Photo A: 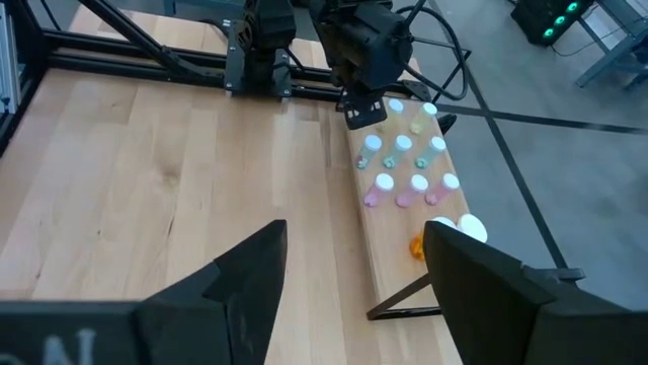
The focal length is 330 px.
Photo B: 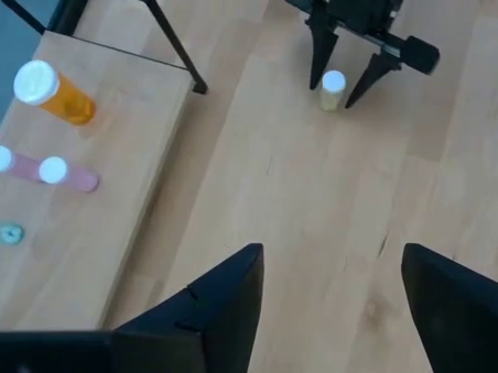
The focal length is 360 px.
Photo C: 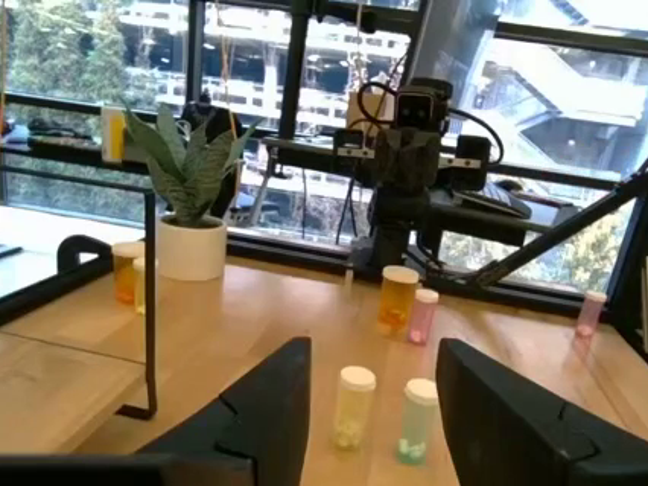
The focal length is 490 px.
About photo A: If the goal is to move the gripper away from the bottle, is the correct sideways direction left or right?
left
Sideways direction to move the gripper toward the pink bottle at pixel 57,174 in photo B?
left
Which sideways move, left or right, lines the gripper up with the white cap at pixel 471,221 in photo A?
right
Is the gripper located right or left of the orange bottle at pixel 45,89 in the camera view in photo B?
right
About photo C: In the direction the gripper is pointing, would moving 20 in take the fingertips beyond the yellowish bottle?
yes
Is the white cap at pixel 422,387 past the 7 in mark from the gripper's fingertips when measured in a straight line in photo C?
yes
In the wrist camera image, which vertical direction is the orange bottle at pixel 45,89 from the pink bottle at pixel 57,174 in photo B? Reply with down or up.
up
